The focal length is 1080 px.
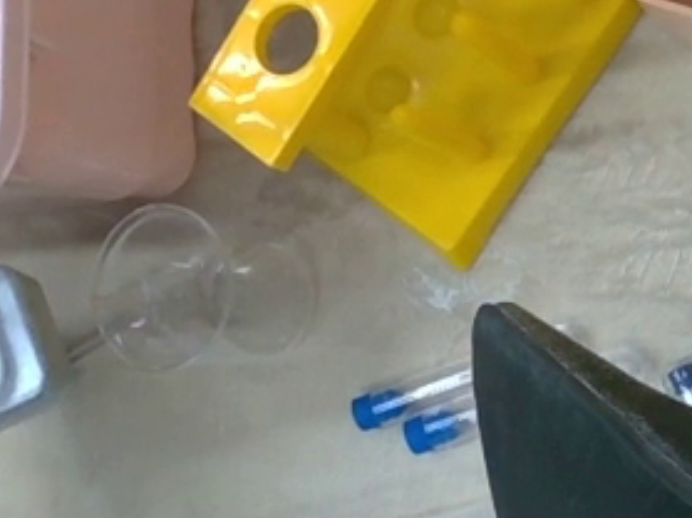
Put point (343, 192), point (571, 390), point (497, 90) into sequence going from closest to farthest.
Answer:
point (571, 390), point (497, 90), point (343, 192)

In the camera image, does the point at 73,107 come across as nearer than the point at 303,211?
Yes

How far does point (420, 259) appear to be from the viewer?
0.399 m

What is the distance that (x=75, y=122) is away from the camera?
1.141 feet

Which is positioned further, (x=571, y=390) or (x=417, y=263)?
(x=417, y=263)

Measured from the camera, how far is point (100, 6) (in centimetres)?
36.7

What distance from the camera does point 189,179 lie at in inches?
17.50

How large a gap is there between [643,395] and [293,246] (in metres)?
0.316

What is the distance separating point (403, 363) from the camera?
40.0 centimetres

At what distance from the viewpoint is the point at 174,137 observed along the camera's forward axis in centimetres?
42.0

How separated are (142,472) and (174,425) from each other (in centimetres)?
2.5

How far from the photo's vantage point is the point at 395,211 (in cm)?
39.0

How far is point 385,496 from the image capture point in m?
0.399

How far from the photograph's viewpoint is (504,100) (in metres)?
0.375

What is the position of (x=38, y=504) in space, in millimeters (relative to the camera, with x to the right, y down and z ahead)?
(-136, 108, 467)

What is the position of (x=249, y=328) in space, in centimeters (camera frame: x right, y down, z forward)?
(-4.0, 2.7, 42.8)

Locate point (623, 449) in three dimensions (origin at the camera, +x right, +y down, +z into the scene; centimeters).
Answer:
(2.4, 1.6, 9.7)

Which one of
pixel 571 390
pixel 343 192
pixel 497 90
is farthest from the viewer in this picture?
pixel 343 192

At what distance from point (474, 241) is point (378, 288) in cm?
4.3

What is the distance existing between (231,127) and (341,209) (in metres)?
0.092

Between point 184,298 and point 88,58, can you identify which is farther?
point 184,298

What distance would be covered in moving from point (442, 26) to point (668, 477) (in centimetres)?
31.1
